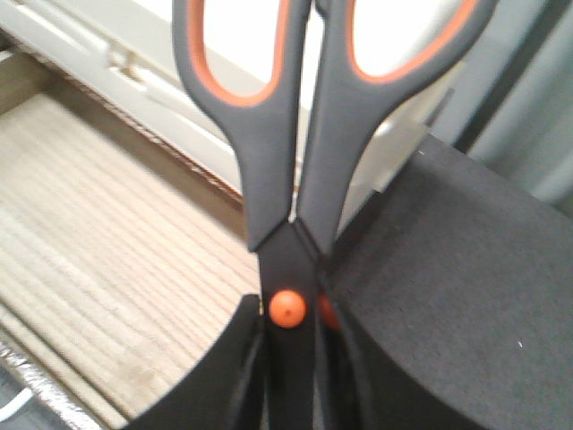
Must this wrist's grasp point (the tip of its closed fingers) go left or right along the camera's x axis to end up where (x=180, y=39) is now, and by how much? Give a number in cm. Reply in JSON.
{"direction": "left", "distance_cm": 2.6}

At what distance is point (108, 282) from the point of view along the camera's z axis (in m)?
0.341

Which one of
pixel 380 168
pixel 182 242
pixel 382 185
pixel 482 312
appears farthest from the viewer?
pixel 482 312

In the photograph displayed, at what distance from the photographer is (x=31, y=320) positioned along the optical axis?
1.028 feet

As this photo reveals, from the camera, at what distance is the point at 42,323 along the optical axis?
1.029 feet

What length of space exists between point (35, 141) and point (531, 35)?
0.571 meters

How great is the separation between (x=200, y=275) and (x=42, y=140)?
0.644ft

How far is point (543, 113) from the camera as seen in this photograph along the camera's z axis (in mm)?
599

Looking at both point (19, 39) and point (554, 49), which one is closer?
point (19, 39)

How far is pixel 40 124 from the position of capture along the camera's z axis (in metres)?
0.414

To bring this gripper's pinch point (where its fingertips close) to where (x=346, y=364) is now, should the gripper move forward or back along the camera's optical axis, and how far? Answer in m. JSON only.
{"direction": "back", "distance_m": 0.037}

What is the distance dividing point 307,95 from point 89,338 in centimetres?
23.0

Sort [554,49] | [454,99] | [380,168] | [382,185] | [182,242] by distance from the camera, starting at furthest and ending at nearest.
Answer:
[454,99], [554,49], [182,242], [382,185], [380,168]

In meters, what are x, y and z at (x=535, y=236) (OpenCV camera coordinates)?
(0.263, 0.034, 0.464)

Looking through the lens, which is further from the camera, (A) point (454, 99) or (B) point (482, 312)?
(A) point (454, 99)

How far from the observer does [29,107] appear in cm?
42.2

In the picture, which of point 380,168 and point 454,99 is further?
point 454,99

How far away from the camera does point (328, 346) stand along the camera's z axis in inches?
3.64

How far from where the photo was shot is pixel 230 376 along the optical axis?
7.5cm

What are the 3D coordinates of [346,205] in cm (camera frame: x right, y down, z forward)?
(4.1, 0.1, 28.8)

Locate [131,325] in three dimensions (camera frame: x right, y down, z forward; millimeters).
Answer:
(-112, 89, 327)

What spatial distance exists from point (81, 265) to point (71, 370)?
80mm

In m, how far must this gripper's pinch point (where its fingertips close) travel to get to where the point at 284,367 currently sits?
0.013

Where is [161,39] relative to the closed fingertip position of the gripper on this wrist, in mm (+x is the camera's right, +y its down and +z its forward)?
(-75, -129, 146)

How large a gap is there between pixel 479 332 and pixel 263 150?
365 mm

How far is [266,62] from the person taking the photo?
0.258 meters

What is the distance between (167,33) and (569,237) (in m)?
0.449
